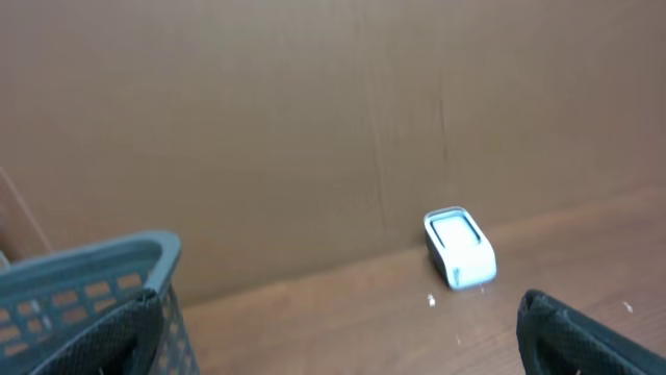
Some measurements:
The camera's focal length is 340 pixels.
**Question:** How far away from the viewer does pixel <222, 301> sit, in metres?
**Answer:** about 0.693 metres

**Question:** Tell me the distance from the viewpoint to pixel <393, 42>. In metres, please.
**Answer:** about 0.597 metres

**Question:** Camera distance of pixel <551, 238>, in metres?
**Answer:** about 0.668 metres

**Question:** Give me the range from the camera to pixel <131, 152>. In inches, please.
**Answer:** about 23.7 inches

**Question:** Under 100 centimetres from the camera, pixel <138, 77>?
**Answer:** yep

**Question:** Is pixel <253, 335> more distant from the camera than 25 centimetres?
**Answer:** yep

